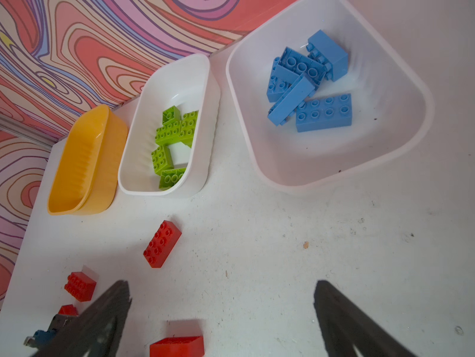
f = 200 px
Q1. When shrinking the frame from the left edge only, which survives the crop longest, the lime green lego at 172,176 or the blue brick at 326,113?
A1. the blue brick

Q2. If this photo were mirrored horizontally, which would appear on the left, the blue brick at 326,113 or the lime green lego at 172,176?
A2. the blue brick

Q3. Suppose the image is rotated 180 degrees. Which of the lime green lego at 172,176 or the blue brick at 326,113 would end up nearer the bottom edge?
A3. the blue brick

